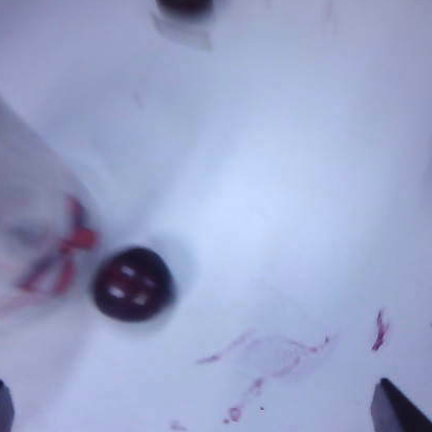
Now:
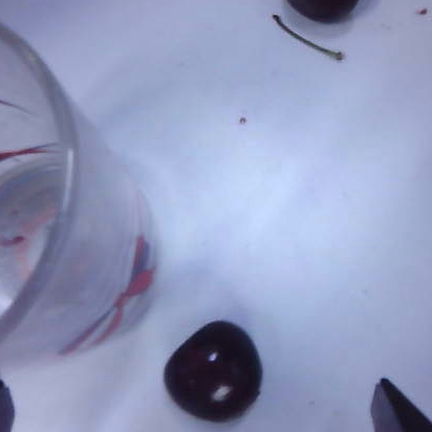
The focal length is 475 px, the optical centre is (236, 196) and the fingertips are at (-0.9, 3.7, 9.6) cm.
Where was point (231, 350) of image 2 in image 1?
[146, 267]
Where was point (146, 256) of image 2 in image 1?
[84, 216]
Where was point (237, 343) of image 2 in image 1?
[149, 261]
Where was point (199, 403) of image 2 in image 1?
[122, 309]
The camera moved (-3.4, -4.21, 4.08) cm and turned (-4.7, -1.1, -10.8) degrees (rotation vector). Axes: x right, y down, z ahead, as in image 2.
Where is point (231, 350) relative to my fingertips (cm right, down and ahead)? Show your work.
Match in image 1: (146, 267)
Lens distortion: small
Without the rotation = (146, 267) rotated by (4.7, 1.1, 10.8) degrees = (148, 211)
Parallax in y = 211 − 350 = -139 px
Pixels from centre = 211 − 196 = 15 px
Depth = (focal length × move down − pixels from centre × move ahead) / parallax = (475 × (-4.21) − 15 × 4.08) / (-139) = (-1999.75 − 61.2) / (-139) = -2060.95 / (-139) = 14.8 cm
Right of the camera = (x − centre x) × depth / focal length = (231 − 236) × 14.8 / 475 = -0.2 cm
Down from the camera = (y − centre y) × depth / focal length = (350 − 196) × 14.8 / 475 = 4.8 cm
Offset = (right, down, depth) − fingertips = (-0.2, 4.8, 14.8) − (-0.9, 3.7, 9.6) = (0.7, 1.1, 5.2) cm
Is that point where the fingertips would close? no
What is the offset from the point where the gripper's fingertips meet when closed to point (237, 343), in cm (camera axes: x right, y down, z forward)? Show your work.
Match in image 1: (149, 261)
Lens distortion: small
Without the rotation = (149, 261) rotated by (4.7, 1.1, 10.8) degrees = (152, 205)
Parallax in y = 205 − 343 = -138 px
Pixels from centre = 205 − 196 = 9 px
Depth = (focal length × move down − pixels from centre × move ahead) / parallax = (475 × (-4.21) − 9 × 4.08) / (-138) = (-1999.75 − 36.72) / (-138) = -2036.47 / (-138) = 14.8 cm
Right of the camera = (x − centre x) × depth / focal length = (237 − 236) × 14.8 / 475 = 0.0 cm
Down from the camera = (y − centre y) × depth / focal length = (343 − 196) × 14.8 / 475 = 4.6 cm
Offset = (right, down, depth) − fingertips = (0.0, 4.6, 14.8) − (-0.9, 3.7, 9.6) = (0.9, 0.9, 5.2) cm
Is that point where the fingertips would close? no
